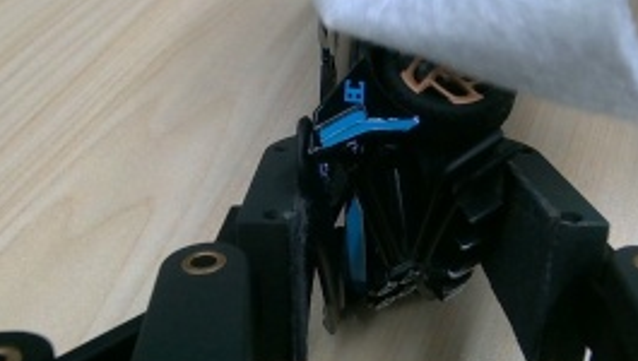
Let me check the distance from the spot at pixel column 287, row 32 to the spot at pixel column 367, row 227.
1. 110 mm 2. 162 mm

1.

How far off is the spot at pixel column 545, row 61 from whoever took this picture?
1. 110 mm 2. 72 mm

2.

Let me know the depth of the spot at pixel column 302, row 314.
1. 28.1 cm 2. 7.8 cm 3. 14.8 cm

2.

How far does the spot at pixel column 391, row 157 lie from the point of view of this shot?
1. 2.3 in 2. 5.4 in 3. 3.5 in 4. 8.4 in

3.

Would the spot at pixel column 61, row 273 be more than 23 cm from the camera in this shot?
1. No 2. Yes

1.

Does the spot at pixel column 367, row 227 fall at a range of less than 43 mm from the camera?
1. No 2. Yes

1.

